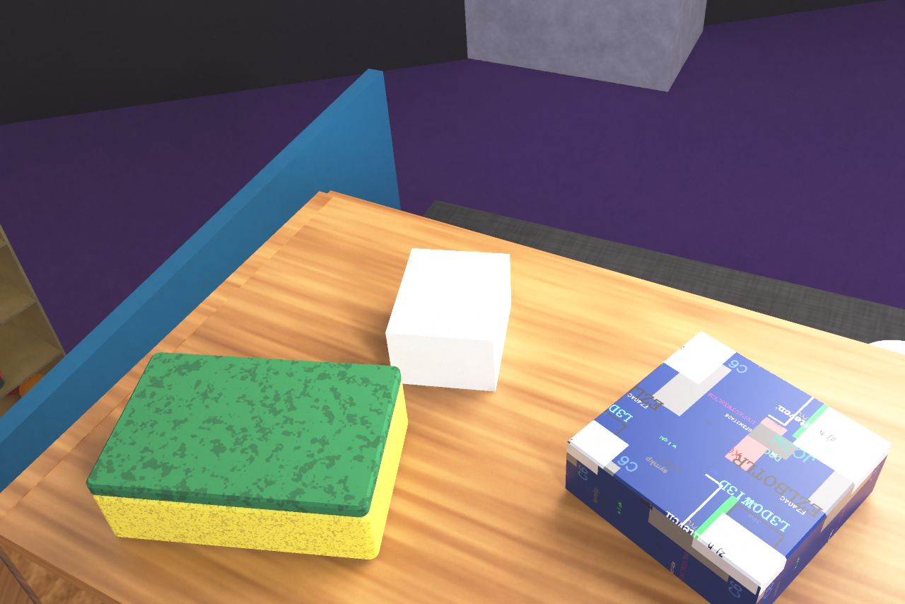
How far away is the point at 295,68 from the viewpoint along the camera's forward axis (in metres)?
3.256

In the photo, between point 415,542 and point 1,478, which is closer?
point 415,542

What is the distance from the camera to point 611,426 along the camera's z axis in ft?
1.023

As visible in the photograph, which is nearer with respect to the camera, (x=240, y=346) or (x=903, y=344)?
(x=240, y=346)

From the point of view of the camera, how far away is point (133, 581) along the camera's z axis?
0.311 meters

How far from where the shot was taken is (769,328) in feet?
1.249

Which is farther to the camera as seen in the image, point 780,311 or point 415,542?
point 780,311

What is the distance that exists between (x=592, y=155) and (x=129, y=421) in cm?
261.5

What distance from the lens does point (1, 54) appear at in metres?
3.044

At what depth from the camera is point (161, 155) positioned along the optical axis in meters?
2.993

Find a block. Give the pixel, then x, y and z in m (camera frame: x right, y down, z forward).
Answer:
(451, 319), at (0.000, 0.007, 0.355)

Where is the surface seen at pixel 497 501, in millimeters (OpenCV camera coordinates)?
(16, 72, 326)

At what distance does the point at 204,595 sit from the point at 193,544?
0.022 m

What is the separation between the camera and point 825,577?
296mm

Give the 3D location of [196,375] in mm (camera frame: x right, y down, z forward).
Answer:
(-95, 27, 337)

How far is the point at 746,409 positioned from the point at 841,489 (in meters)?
0.041

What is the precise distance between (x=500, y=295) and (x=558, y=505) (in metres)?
0.087

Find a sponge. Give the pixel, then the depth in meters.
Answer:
[255,455], 0.308 meters

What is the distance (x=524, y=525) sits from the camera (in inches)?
12.50
